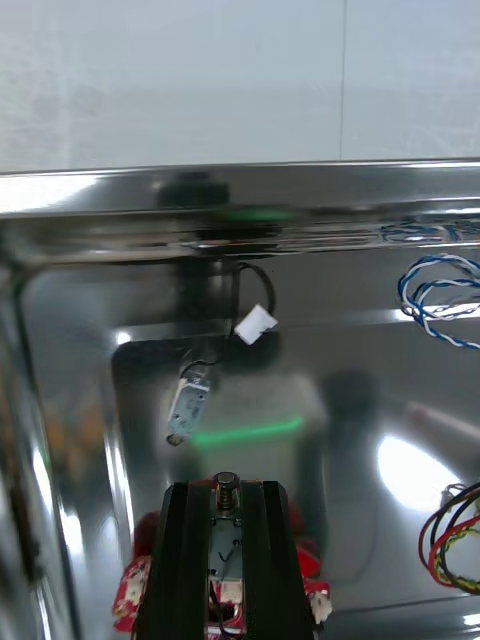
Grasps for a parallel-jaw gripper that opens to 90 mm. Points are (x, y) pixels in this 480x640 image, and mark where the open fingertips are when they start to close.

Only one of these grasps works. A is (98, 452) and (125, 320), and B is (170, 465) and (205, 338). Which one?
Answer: B

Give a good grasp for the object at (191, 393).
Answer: [[141, 393], [226, 415]]

